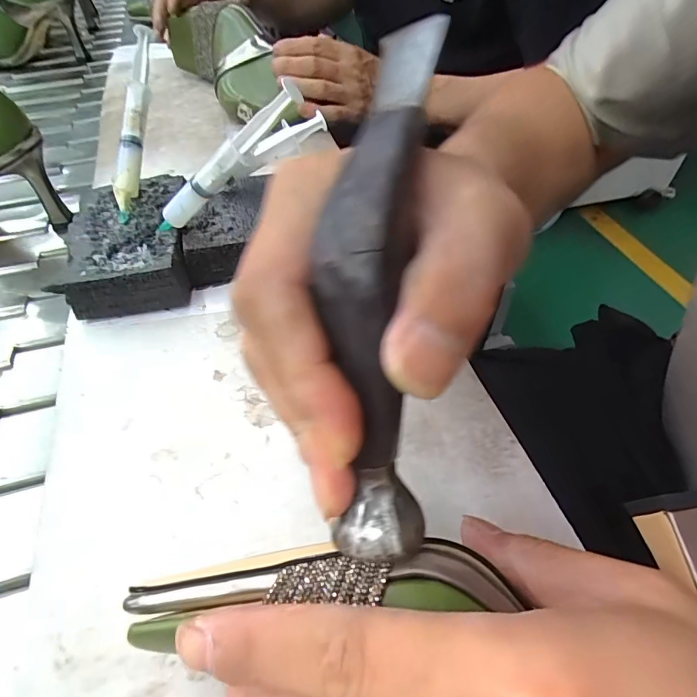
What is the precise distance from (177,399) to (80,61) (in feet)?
2.92

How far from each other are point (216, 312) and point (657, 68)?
0.31 metres

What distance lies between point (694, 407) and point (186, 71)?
0.68 m

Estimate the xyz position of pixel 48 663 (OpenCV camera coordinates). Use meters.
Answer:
(-0.124, 0.130, 0.182)

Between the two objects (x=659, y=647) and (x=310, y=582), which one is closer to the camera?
(x=659, y=647)

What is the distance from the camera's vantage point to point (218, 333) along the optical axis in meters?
0.30

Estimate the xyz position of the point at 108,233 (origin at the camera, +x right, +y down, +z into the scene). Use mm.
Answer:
(-176, -84, 321)

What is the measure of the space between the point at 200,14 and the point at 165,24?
5.2cm

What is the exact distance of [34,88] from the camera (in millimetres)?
748

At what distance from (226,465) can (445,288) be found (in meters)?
0.18

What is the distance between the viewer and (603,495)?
0.36 m

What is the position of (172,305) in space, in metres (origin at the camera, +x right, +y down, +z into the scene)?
(-0.124, -0.030, 0.310)

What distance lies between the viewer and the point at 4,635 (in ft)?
0.77

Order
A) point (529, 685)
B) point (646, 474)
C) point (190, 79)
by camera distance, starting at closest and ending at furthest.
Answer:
point (529, 685) < point (646, 474) < point (190, 79)

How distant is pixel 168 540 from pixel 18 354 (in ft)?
0.83

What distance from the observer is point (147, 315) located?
0.31 m

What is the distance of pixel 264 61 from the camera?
1.648 feet

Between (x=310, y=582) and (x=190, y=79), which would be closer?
(x=310, y=582)

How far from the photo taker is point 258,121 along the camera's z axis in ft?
0.84

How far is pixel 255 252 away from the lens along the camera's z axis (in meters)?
0.12

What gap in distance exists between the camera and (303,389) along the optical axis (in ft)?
0.36

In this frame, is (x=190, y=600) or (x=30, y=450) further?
(x=30, y=450)

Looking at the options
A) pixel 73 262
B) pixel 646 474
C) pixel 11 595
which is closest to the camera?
pixel 11 595
